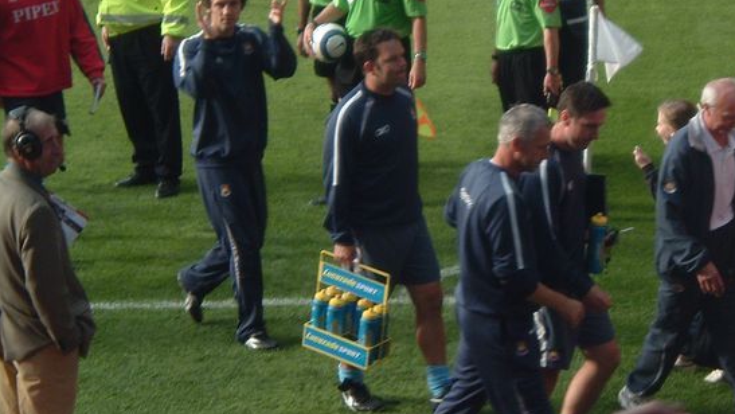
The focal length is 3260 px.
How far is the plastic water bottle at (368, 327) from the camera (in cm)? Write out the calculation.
Opposite edges: (373, 305), (365, 347)
Actual size ≈ 21.2 cm
Apparent size = sqrt((373 - 365)^2 + (347 - 305)^2) = 43 px
Distance = focal length * actual size / apparent size = 3260 * 21.2 / 43 = 1607.3 cm
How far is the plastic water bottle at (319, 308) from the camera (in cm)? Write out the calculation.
Opposite edges: (323, 288), (316, 327)
Actual size ≈ 19.9 cm
Apparent size = sqrt((323 - 316)^2 + (327 - 288)^2) = 40 px
Distance = focal length * actual size / apparent size = 3260 * 19.9 / 40 = 1621.8 cm
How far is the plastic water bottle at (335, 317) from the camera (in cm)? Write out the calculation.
Opposite edges: (339, 293), (337, 335)
Actual size ≈ 20.9 cm
Apparent size = sqrt((339 - 337)^2 + (335 - 293)^2) = 42 px
Distance = focal length * actual size / apparent size = 3260 * 20.9 / 42 = 1622.2 cm
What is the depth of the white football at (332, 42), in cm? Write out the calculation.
Opposite edges: (329, 22), (329, 63)
Actual size ≈ 26.6 cm
Apparent size = 63 - 22 = 41 px
Distance = focal length * actual size / apparent size = 3260 * 26.6 / 41 = 2115.0 cm
